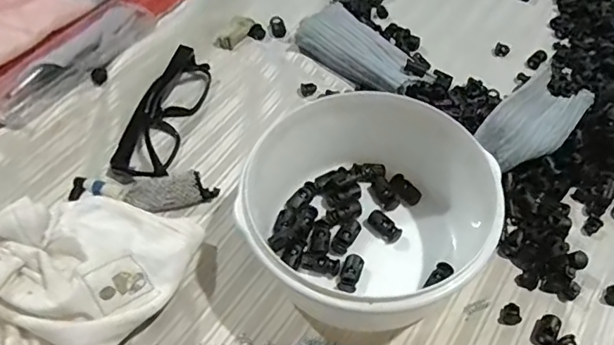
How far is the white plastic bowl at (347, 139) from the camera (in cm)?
34.2
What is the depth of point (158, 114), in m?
0.397
